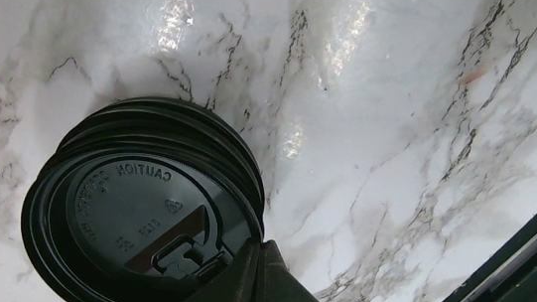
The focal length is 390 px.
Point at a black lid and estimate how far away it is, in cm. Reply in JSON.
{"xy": [146, 202], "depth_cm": 15.0}
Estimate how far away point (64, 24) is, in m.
0.151
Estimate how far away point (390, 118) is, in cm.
18.2
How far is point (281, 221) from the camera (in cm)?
21.5
